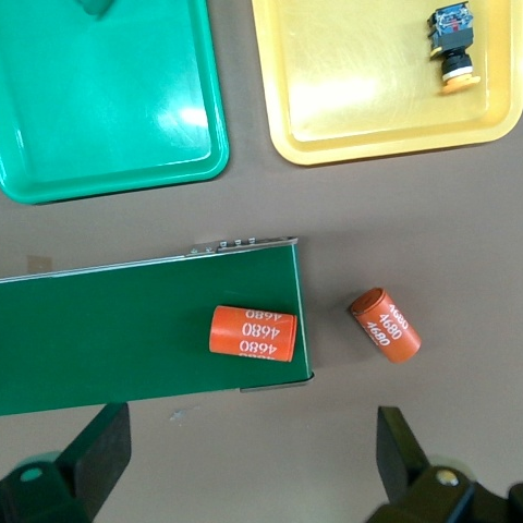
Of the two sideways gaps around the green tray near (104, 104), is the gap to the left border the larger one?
no
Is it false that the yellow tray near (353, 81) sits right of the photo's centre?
no
